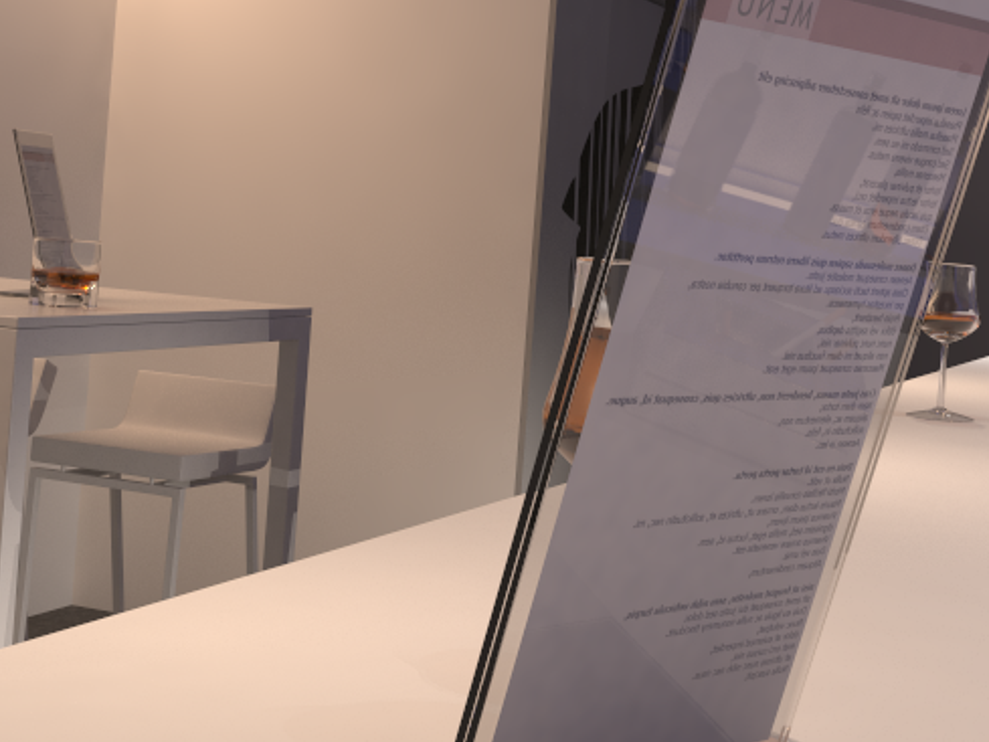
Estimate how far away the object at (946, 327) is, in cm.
226.9
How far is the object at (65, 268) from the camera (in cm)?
336.7
